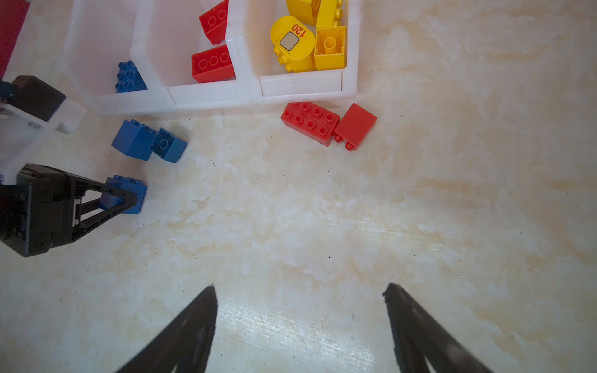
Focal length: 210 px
[request] Suppose the red block at <313, 121> is pushed on its left side, camera view. Does it slide toward the blue brick at <133, 140>? Answer in JSON.
[reply] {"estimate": "no"}
[request] If the image were rotated a full 360 degrees, which side would the blue lego at <168, 146> be on, left or right? Answer in JSON.
[reply] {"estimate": "left"}
[request] If someone said the camera shows the blue lego at <168, 146> on the gripper's left, would you agree or disagree? Answer in JSON.
[reply] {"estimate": "agree"}
[request] Using column numbers that increase to the right, is the column of the red block at <313, 121> the smaller number compared with the blue brick at <133, 140>? Answer in JSON.
[reply] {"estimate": "no"}
